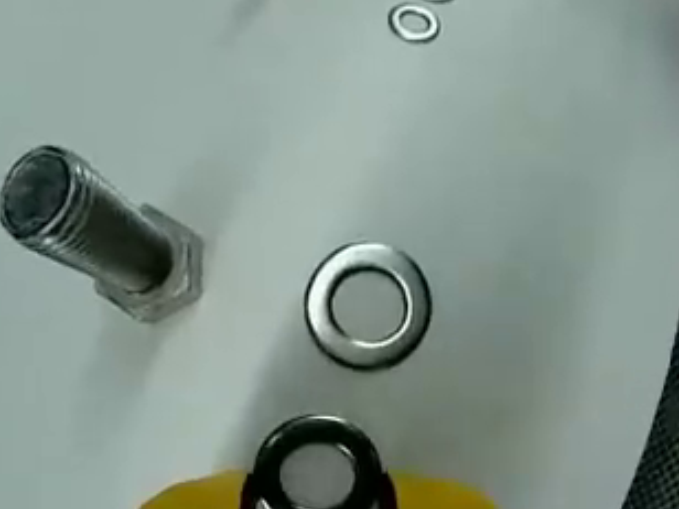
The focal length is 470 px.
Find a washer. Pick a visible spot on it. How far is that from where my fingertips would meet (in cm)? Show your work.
Where the fingertips would meet: pixel (302, 449), depth ≈ 12.4 cm
Washer: pixel (353, 351), depth ≈ 13.0 cm
Forward = object depth - fingertip depth = 13.0 - 12.4 = 0.6 cm
Right of the fingertips ≈ 1.4 cm
Down from the fingertips ≈ -2.7 cm
Distance = sqrt(forward^2 + right^2 + down^2) = sqrt(0.6^2 + 1.4^2 + (-2.7)^2) = 3.1 cm
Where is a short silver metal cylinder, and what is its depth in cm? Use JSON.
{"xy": [58, 208], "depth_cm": 7.1}
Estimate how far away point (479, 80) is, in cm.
14.9
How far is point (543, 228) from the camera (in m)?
0.14
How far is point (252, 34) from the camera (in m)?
0.15
